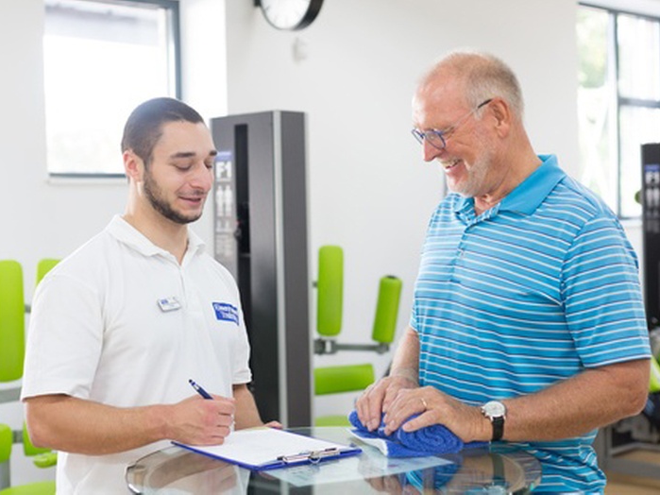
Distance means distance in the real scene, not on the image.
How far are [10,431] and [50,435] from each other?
5.50 feet

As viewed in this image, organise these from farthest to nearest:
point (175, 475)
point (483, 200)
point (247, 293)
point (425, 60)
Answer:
point (425, 60) → point (247, 293) → point (483, 200) → point (175, 475)

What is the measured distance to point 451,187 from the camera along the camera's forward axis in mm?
2039

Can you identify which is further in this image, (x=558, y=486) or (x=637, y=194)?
(x=637, y=194)

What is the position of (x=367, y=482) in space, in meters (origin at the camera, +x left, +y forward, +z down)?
(-0.06, 1.62, 0.38)

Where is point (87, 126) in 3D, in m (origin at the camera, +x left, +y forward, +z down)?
(1.20, 4.99, -0.60)

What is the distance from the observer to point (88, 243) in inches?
81.9

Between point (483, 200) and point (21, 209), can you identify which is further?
point (21, 209)

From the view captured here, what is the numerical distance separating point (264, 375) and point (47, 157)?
1.51 meters

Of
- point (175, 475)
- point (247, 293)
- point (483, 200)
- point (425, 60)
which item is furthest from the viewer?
point (425, 60)

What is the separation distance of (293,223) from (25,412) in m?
2.33

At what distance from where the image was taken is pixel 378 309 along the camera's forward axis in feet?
16.0

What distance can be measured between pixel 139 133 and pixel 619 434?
15.3ft

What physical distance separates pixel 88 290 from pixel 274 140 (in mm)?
2282

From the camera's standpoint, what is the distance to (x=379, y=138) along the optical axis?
5867 millimetres

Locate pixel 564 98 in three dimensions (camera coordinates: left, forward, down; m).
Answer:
(-1.62, 6.98, -1.03)

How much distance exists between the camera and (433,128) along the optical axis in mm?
1955

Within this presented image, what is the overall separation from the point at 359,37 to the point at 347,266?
1314 mm

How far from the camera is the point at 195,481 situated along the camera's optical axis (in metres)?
1.67

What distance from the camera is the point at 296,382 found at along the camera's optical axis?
423cm

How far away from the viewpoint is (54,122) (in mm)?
4869

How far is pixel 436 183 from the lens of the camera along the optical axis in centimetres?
620
